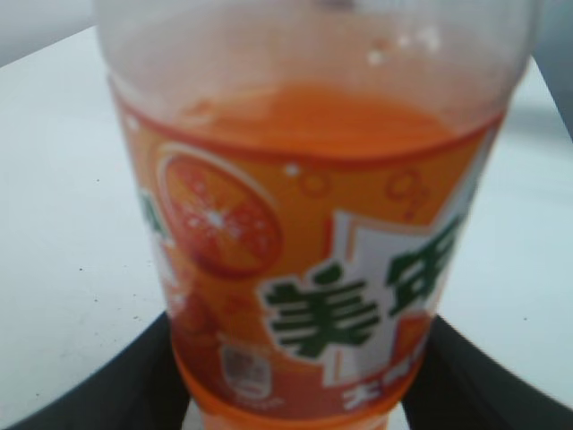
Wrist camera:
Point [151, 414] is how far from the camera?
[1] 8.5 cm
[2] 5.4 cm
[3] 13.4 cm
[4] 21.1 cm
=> 1
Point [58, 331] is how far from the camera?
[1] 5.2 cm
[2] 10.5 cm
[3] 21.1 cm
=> 3
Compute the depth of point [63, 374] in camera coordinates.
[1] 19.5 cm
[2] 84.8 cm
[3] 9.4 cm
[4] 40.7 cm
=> 1
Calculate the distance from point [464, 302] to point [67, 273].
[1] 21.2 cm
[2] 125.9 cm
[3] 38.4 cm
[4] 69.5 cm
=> 1
